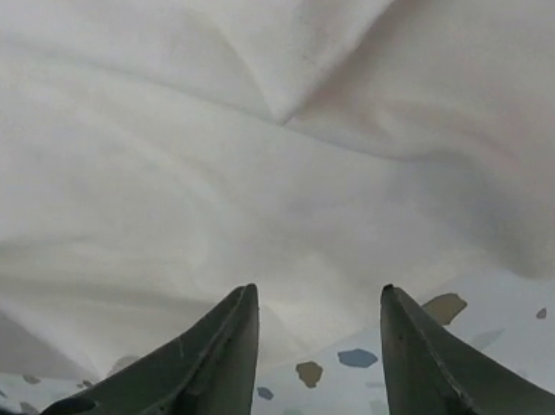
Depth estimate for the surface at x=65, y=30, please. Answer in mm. Its depth is about 161 millimeters.
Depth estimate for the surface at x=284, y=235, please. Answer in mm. Its depth is about 189 millimeters.
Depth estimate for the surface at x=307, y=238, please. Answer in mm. Its depth is about 187 millimeters.
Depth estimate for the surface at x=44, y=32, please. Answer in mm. Its depth is about 164 millimeters.
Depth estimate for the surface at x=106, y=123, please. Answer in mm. Its depth is about 180 millimeters.
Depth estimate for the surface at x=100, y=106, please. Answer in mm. Its depth is about 176 millimeters.
